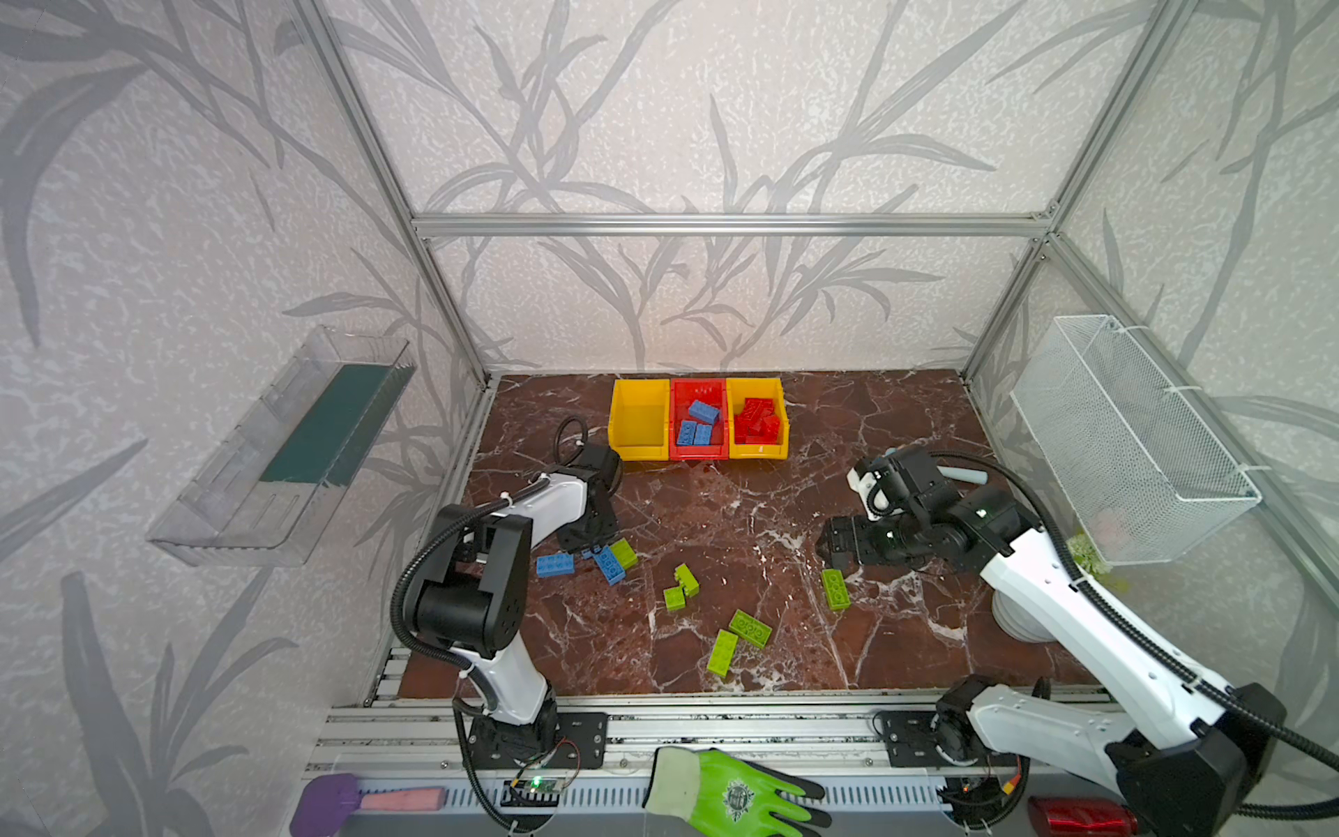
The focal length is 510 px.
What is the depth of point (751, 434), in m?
1.09
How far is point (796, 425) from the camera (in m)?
1.14
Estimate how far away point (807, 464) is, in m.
1.07
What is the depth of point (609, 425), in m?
1.04
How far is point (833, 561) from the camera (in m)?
0.66
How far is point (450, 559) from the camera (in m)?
0.49
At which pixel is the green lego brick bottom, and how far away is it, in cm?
(723, 650), 81.7 cm
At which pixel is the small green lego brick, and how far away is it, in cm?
(674, 598), 87.4 cm
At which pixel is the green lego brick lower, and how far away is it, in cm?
(743, 623), 84.1 cm
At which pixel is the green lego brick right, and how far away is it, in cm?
(838, 596), 87.3 cm
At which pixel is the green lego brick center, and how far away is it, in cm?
(684, 577), 88.7 cm
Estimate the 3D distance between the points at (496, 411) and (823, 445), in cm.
73.5
